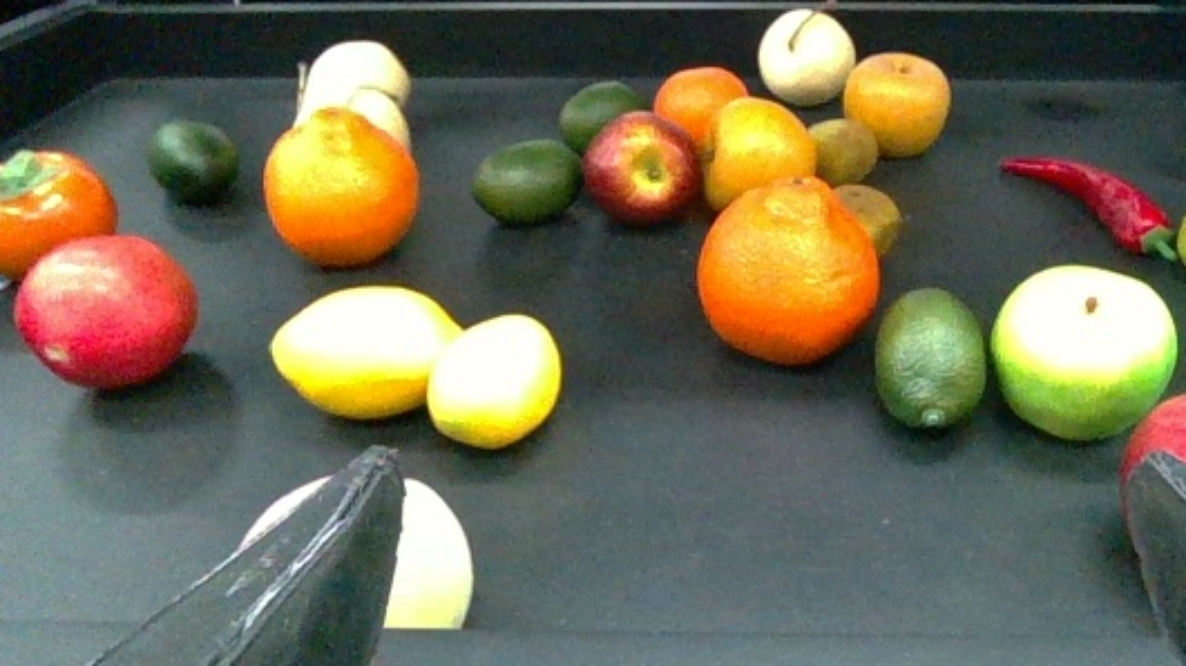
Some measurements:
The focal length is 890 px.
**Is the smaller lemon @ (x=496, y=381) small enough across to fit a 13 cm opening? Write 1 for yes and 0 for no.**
1

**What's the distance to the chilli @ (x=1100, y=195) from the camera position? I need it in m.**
It's about 0.665 m away.

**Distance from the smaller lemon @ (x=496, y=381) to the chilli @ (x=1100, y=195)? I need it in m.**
approx 0.478 m

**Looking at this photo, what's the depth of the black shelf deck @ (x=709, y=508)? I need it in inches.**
The depth is 16.5 in.

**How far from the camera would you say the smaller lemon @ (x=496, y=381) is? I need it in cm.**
The smaller lemon @ (x=496, y=381) sits about 43.3 cm away.

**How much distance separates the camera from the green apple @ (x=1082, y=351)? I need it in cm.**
Roughly 42.6 cm.

